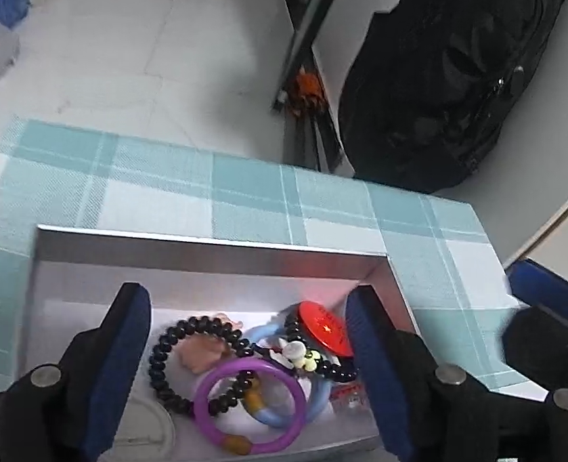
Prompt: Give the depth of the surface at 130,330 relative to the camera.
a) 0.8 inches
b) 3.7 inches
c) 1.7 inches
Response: b)

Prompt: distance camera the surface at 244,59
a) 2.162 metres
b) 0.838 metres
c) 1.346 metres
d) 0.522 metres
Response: c)

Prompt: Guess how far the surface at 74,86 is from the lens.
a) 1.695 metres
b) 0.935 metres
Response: b)

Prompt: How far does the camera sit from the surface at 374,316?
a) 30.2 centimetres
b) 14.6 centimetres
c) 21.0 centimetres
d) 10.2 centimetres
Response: d)

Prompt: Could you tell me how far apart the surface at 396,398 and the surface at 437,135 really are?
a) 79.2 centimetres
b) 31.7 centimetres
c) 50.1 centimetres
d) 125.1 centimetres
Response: c)

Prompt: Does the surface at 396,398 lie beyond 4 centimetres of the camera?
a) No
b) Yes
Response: b)

